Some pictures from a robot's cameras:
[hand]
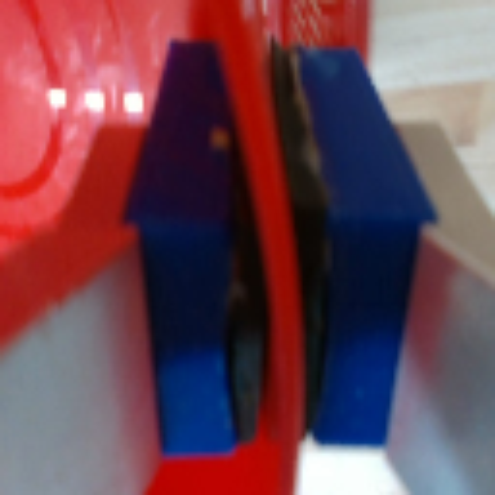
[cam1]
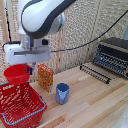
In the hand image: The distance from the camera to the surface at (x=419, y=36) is 268 millimetres.
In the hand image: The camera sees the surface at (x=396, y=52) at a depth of 273 millimetres.
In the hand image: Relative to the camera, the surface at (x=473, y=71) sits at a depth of 271 millimetres.
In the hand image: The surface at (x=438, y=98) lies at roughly 278 millimetres from the camera.
